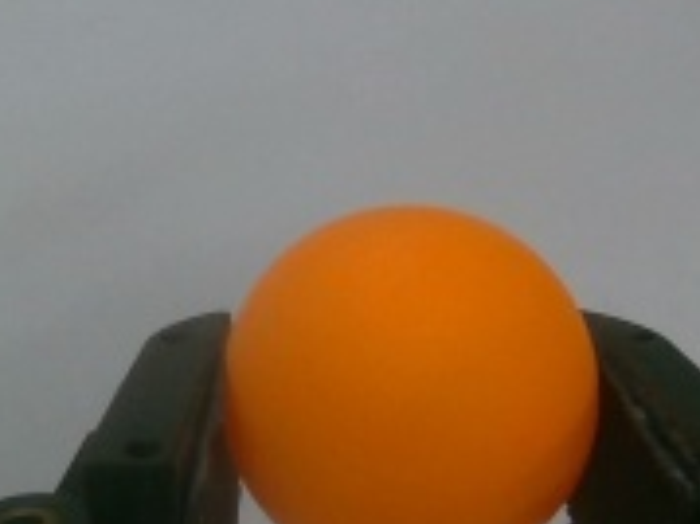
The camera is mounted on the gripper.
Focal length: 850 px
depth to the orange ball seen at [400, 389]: 6.8 cm
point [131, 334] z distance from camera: 20.0 cm
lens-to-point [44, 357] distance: 19.2 cm
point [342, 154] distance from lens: 24.8 cm
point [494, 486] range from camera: 7.0 cm
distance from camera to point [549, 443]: 7.1 cm
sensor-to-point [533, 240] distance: 24.1 cm
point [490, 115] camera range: 27.1 cm
